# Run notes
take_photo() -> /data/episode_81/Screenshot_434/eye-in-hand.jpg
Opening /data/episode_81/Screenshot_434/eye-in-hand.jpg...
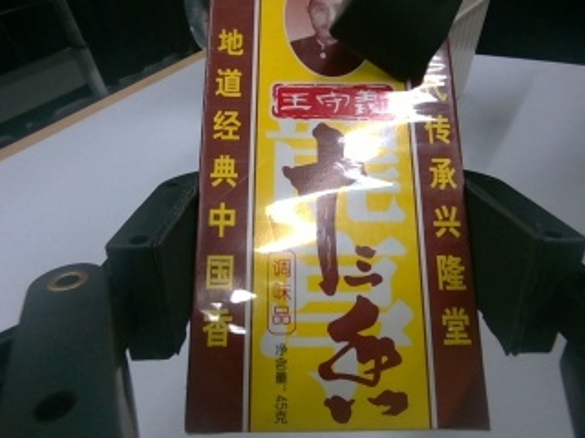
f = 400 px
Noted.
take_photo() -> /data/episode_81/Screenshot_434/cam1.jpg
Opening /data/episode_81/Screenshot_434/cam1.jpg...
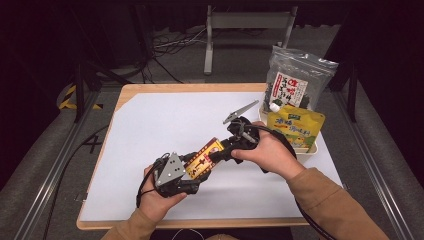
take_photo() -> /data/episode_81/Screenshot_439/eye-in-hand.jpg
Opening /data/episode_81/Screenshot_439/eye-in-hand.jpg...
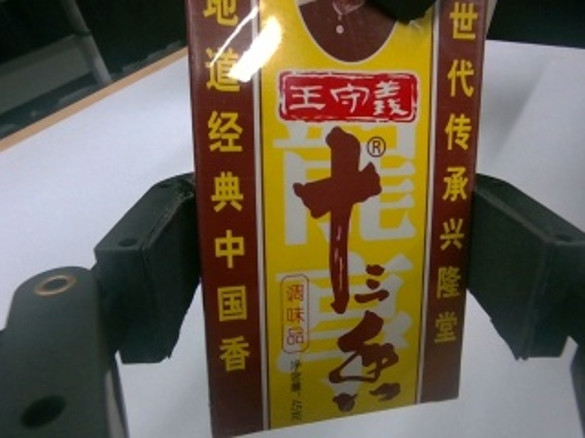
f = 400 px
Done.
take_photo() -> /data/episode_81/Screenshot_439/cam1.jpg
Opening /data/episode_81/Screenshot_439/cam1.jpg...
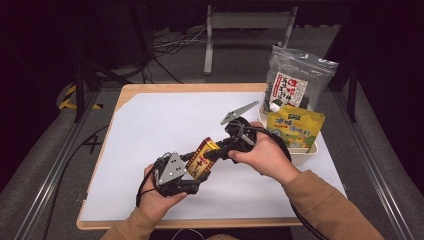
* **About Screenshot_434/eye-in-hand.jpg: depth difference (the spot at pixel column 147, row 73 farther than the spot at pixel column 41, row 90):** 76.5cm
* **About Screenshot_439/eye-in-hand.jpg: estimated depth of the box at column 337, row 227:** 8.9cm
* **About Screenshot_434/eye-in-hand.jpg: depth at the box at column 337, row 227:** 7.9cm
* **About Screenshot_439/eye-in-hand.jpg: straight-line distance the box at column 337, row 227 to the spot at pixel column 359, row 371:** 3.7cm
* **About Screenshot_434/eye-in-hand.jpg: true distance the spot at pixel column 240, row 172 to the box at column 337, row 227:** 2.3cm
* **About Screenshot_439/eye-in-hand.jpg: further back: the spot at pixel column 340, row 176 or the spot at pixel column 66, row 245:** the spot at pixel column 66, row 245
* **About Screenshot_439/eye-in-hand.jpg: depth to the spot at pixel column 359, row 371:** 9.6cm
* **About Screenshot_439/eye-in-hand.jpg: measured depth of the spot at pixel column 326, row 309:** 9.2cm
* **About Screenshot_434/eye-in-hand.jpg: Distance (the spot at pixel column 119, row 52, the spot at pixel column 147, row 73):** 19.8cm
